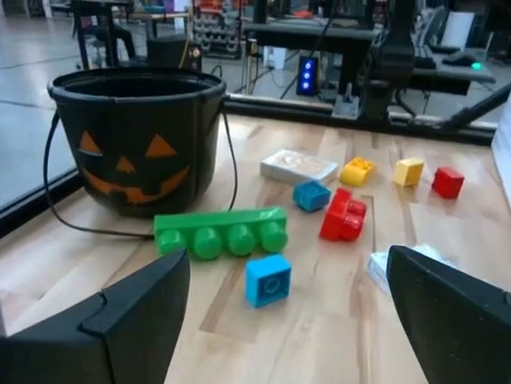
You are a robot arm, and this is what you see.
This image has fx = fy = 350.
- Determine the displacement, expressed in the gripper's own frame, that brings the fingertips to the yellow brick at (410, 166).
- Right 7.7 in, then down 2.7 in, then forward 14.8 in
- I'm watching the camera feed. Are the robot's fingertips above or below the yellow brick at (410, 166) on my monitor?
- Below
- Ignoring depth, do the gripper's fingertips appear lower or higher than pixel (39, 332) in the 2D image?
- Higher
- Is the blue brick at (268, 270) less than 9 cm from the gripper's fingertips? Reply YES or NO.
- NO
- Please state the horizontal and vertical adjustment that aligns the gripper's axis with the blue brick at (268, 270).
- Left 0.2 in, then down 3.7 in
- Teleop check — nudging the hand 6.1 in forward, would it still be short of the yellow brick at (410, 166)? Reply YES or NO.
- YES
